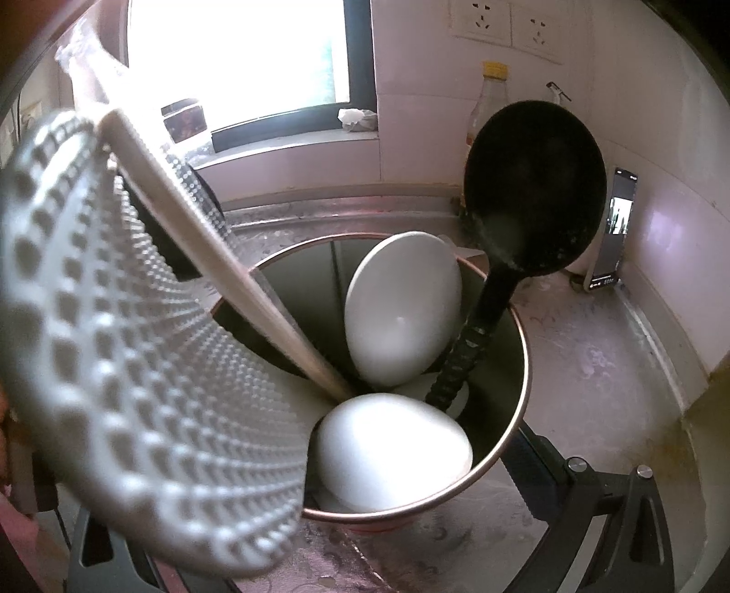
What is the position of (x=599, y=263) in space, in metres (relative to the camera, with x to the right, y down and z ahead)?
(0.282, -0.068, 0.256)

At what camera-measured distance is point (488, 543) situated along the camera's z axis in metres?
0.12

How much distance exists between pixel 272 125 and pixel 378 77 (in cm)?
22.2

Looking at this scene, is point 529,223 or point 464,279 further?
point 464,279

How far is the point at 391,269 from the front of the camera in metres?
0.08

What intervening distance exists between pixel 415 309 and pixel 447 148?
1.196ft

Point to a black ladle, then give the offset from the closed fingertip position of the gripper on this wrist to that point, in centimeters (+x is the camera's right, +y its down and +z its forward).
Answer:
[534,186], offset (3.9, -6.9, -7.5)

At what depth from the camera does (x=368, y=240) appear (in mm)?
100

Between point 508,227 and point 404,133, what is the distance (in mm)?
356

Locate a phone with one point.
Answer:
(614, 236)

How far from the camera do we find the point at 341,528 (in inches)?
5.50

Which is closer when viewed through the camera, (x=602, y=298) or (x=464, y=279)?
(x=464, y=279)

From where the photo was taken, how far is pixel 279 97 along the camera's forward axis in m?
0.40

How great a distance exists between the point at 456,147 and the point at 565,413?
0.36m

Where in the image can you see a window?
[227, 55]

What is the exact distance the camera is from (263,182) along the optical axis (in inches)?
14.91

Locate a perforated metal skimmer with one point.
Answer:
(136, 365)

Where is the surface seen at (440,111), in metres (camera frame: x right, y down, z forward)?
(0.097, -0.281, 0.299)

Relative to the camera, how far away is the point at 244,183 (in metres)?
0.38

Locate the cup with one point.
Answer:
[498, 403]

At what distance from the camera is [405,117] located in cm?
31.1

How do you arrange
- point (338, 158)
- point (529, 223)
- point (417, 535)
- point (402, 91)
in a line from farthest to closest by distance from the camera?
1. point (338, 158)
2. point (402, 91)
3. point (417, 535)
4. point (529, 223)
